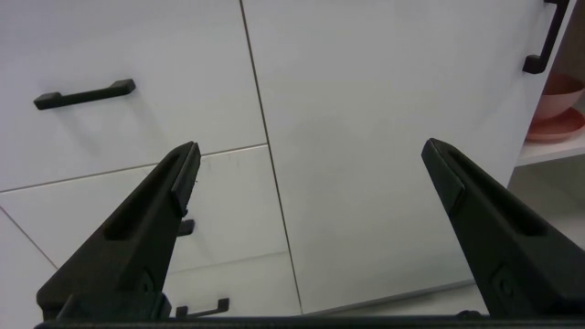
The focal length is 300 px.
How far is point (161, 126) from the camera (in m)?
0.374
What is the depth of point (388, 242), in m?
0.559
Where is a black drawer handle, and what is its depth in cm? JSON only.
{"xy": [84, 94], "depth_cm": 32.1}
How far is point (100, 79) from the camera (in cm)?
33.6
